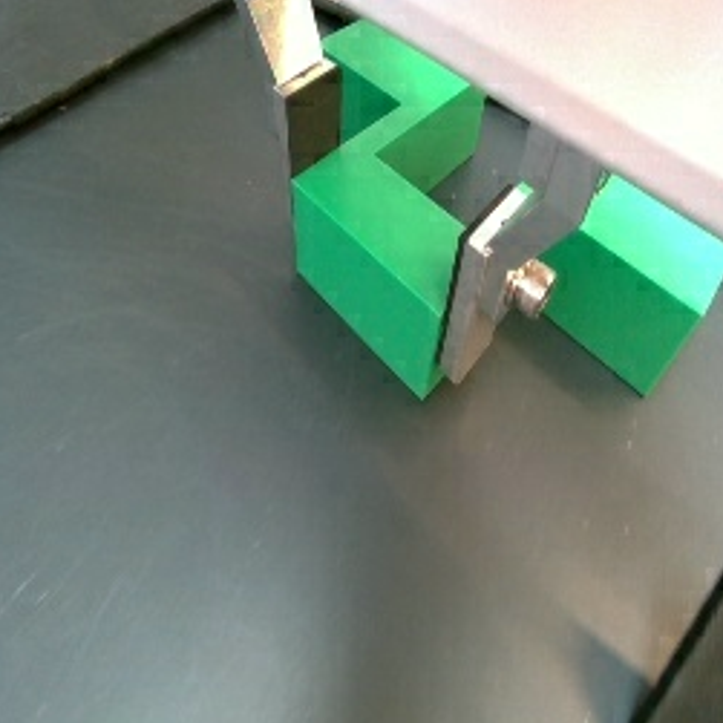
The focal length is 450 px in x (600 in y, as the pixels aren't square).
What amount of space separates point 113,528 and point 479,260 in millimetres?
108

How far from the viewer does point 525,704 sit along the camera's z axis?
104 mm

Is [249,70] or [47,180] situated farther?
[249,70]

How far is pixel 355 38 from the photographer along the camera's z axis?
21.1 cm

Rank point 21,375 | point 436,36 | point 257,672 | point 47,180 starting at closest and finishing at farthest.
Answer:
point 436,36 < point 257,672 < point 21,375 < point 47,180

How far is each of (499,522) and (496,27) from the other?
9.3 cm

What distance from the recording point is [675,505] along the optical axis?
13.1cm

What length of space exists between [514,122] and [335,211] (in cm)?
12.6

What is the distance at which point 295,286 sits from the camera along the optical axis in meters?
0.163

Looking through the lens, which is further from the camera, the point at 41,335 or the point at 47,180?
the point at 47,180

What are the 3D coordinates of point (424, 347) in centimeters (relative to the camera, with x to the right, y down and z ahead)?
(1.9, -0.3, 13.9)

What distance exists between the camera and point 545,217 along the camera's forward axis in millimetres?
101

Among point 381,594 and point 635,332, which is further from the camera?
point 635,332

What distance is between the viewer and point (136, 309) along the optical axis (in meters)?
0.153

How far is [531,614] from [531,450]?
0.037 m

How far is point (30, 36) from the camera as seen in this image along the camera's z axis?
19.6cm

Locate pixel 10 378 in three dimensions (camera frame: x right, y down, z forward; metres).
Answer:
(-0.110, 0.004, 0.137)

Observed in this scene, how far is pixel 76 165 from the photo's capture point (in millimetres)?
189

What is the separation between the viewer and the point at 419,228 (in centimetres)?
14.8

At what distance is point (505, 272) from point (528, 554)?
5.7 cm

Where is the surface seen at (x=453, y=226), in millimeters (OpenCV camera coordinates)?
(30, -34, 150)

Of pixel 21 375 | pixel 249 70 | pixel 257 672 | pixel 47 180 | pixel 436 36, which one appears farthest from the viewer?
pixel 249 70

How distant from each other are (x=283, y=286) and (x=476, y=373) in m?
0.071
